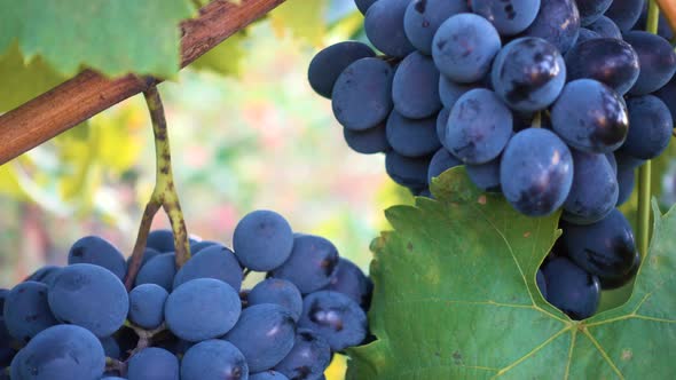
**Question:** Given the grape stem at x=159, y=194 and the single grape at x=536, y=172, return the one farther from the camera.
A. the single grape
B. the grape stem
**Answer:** B

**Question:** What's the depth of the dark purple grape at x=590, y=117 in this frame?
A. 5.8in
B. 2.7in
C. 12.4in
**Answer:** C

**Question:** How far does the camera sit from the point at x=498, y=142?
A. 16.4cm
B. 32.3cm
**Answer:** B

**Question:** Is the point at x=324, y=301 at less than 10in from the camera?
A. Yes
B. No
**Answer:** B

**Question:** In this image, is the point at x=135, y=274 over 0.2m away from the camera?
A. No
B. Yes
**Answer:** B

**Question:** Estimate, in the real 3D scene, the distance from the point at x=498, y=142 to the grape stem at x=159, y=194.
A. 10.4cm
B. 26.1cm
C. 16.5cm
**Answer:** A

